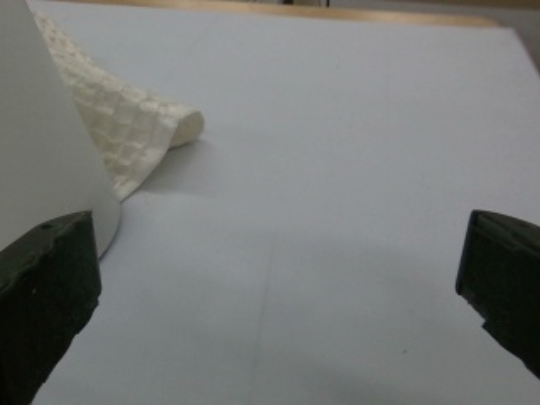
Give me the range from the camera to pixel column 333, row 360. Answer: 13.3 centimetres
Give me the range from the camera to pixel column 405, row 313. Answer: 14.6 centimetres
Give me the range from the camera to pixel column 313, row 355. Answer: 13.4 centimetres
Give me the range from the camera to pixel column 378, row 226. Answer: 17.8 centimetres
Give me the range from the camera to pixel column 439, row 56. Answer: 29.7 centimetres
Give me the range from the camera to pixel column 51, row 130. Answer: 13.3 centimetres
